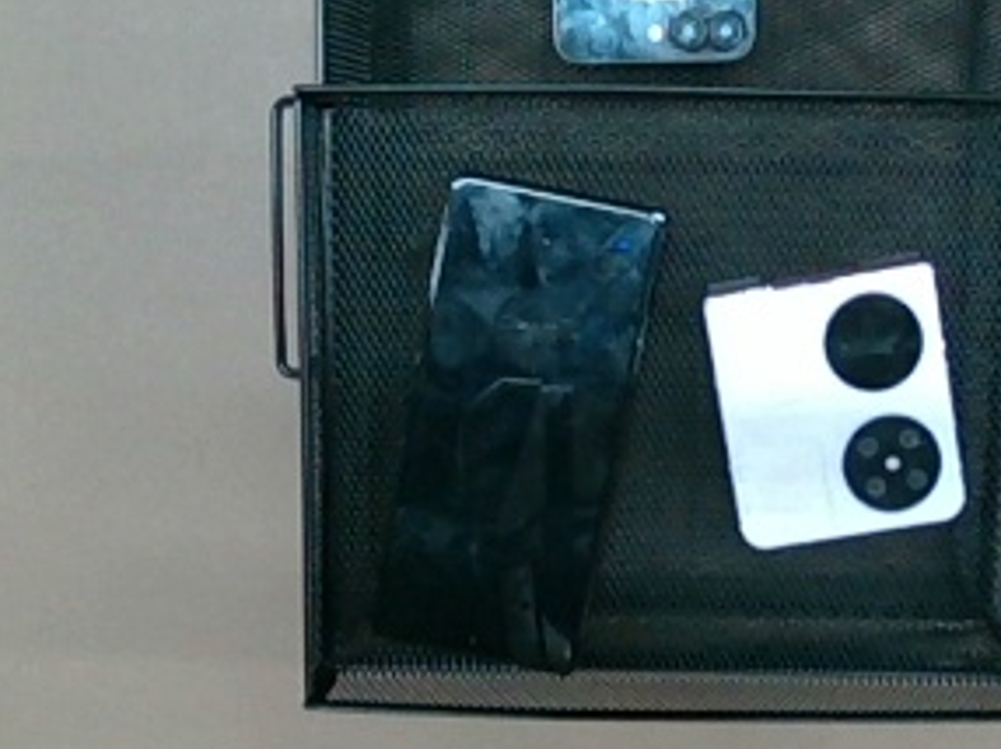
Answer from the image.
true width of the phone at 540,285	7 cm.
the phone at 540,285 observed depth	44 cm.
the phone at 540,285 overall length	15 cm.
